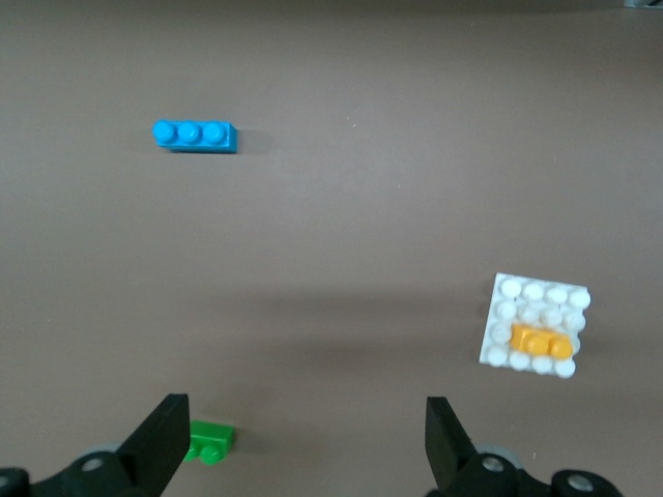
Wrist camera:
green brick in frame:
Y
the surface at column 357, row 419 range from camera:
58 cm
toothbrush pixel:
not visible
